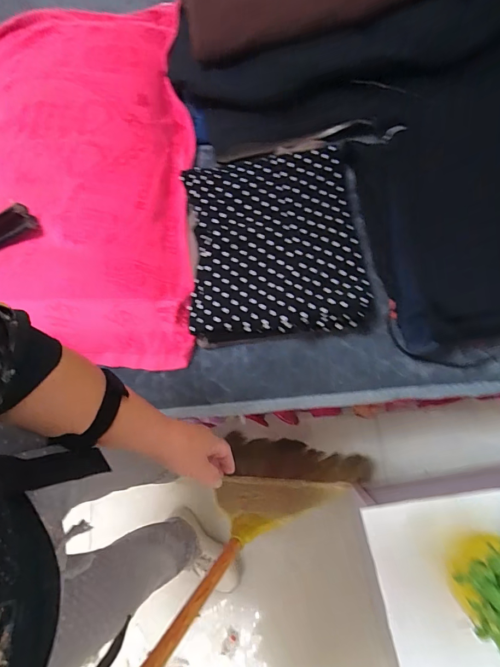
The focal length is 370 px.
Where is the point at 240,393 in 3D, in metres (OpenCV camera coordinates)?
(-0.014, 0.094, 0.586)

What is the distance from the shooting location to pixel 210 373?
586 mm

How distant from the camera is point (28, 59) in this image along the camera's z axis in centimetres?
67.2

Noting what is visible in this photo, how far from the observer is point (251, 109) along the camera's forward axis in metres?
0.626

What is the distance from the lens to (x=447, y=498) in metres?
0.513

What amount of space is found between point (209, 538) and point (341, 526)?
334mm

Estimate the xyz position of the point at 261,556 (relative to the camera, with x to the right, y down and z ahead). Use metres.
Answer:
(0.030, 0.575, 0.960)

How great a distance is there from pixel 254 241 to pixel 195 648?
0.999 meters

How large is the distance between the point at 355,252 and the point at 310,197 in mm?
120

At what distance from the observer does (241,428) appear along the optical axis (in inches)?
40.16

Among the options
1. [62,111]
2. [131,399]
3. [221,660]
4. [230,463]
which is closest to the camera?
[131,399]

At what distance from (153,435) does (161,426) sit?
0.038ft

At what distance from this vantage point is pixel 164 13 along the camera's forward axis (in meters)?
0.765

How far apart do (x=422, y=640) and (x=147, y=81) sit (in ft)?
3.153

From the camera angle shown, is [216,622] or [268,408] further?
[216,622]

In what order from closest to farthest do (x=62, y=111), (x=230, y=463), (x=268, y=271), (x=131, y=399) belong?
1. (x=131, y=399)
2. (x=230, y=463)
3. (x=268, y=271)
4. (x=62, y=111)

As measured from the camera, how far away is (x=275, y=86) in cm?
59.2

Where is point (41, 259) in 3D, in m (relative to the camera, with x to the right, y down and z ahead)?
(-0.327, -0.116, 0.575)

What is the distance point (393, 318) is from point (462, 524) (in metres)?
0.295

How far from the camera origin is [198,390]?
59.0 cm

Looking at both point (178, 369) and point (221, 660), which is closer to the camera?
point (178, 369)

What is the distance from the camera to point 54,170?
2.003 feet
